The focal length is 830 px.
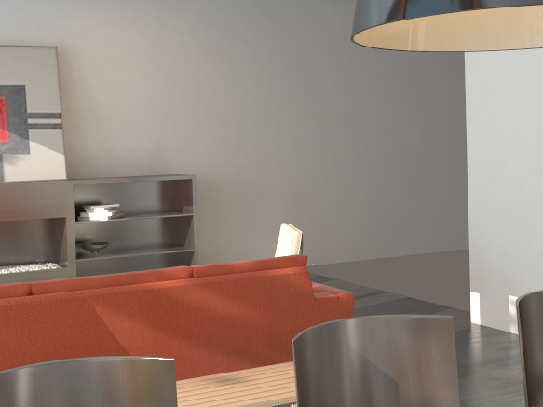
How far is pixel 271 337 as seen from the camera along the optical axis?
4.23 metres

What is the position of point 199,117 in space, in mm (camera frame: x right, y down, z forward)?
(-793, -949, 9120)

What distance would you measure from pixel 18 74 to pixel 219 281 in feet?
16.0

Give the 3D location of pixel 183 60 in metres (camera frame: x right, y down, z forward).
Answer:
(-0.97, -1.57, 8.99)

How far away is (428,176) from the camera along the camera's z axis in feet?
34.6

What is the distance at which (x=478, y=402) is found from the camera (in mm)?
4508

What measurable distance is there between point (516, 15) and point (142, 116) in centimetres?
746

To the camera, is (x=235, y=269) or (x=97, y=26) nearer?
(x=235, y=269)

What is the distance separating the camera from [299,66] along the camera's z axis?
380 inches

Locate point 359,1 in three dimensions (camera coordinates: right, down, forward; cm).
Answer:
(14, -33, 135)

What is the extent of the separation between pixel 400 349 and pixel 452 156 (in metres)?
8.82

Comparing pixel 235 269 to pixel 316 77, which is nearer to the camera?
pixel 235 269

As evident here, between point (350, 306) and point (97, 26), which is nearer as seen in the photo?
point (350, 306)

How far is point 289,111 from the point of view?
31.5 feet

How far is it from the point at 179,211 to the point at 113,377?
6898 millimetres

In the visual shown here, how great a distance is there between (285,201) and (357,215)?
1005 mm

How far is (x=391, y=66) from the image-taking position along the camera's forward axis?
10.2 metres

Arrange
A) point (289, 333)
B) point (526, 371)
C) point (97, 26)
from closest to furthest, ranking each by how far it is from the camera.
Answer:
point (526, 371)
point (289, 333)
point (97, 26)

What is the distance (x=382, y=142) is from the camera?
33.5 feet

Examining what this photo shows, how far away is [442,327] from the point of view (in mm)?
2167

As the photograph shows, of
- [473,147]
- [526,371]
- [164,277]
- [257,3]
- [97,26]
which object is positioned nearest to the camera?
[526,371]

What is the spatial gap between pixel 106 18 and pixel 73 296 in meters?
5.50

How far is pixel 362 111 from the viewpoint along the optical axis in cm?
1006
